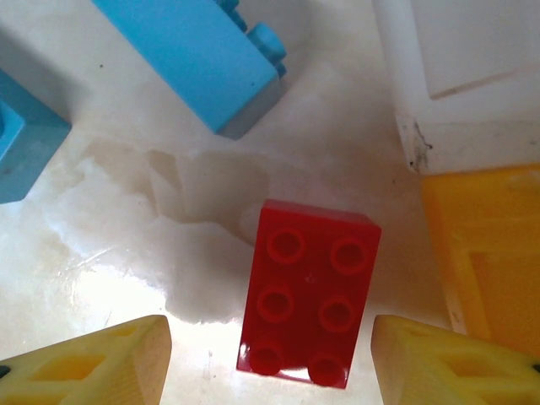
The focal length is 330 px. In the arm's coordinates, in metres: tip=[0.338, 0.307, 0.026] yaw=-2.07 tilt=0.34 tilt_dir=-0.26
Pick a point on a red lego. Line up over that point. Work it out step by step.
Red lego: at (314, 259)
Spot straight below the gripper: (272, 331)
Offset right in the picture ≈ 0.010 m
Offset up in the picture ≈ 0.023 m
Picture right, in the arm's axes = (cos(yaw), sin(yaw)) = (cos(-2.07), sin(-2.07)) = (-0.479, -0.878)
Picture up, in the arm's axes = (-sin(yaw), cos(yaw)) = (0.878, -0.479)
Move = offset right · picture right + offset up · picture up = 0.010 · (-0.479, -0.878) + 0.023 · (0.878, -0.479) = (0.015, -0.020) m
New position = tip + move = (0.338, 0.307) + (0.015, -0.020) = (0.353, 0.287) m
Length of the move = √(0.015² + (-0.020)²) = 0.025 m
Lined up already (within 0.02 m)? 0.025 ≥ 0.02, so no
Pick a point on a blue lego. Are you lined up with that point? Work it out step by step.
Blue lego: at (225, 72)
Spot straight below the gripper: (272, 331)
Offset right in the picture ≈ -0.009 m
Offset up in the picture ≈ 0.066 m
Picture right, in the arm's axes = (cos(yaw), sin(yaw)) = (cos(-2.07), sin(-2.07)) = (-0.479, -0.878)
Picture up, in the arm's axes = (-sin(yaw), cos(yaw)) = (0.878, -0.479)
Move = offset right · picture right + offset up · picture up = -0.009 · (-0.479, -0.878) + 0.066 · (0.878, -0.479) = (0.062, -0.024) m
New position = tip + move = (0.338, 0.307) + (0.062, -0.024) = (0.400, 0.283) m
Length of the move = √(0.062² + (-0.024)²) = 0.066 m
Lined up (within 0.02 m)? 0.066 ≥ 0.02, so no
